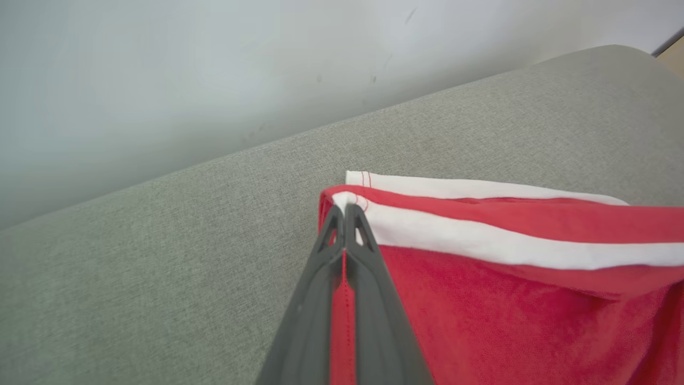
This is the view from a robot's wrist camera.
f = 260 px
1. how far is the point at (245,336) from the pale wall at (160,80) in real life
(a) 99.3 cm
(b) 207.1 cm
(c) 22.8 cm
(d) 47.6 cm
c
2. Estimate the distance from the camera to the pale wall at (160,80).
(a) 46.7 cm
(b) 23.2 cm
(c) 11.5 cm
b
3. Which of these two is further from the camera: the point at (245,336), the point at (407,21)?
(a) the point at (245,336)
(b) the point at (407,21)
b
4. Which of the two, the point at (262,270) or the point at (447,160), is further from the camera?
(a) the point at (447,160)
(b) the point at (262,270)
a
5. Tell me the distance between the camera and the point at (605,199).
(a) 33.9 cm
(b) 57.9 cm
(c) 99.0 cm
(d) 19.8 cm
d
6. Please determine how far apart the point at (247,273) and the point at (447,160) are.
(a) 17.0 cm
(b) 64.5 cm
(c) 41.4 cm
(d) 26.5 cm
a
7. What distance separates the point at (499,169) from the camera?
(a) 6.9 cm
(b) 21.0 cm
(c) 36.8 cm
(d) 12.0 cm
b
